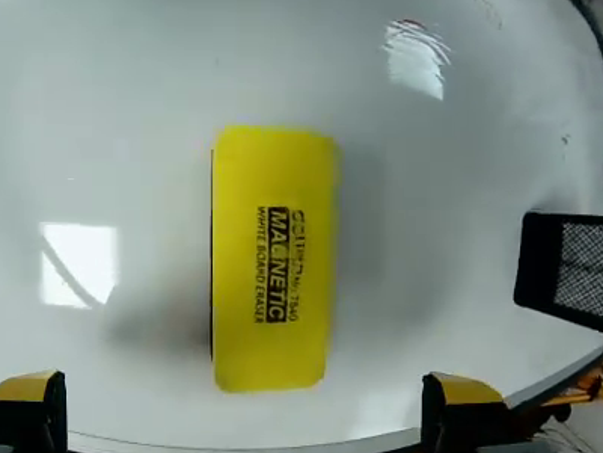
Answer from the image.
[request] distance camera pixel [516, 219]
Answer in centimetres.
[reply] approximately 20.3 cm
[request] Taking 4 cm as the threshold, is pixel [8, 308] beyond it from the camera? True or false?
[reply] true
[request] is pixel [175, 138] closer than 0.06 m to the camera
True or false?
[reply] false
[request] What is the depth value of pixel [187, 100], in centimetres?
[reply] approximately 13.5 cm
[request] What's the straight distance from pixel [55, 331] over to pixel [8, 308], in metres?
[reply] approximately 0.032 m
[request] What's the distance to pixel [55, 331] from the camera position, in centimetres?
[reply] approximately 11.7 cm
